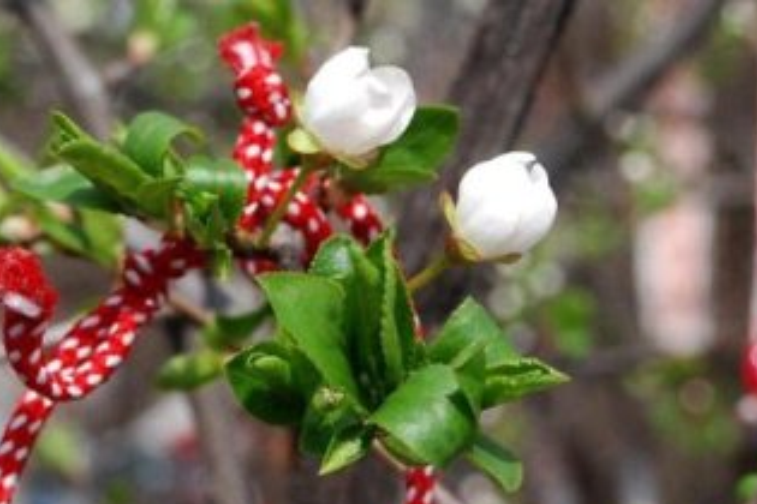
How wide is the leaf cluster near (380, 368), for grasping purposes?
About 3.0 cm
Give me the depth of the leaf cluster near (380, 368).
About 24.8 cm
What's the depth to the red and white twisted cord near (49, 382)?
About 24.6 cm
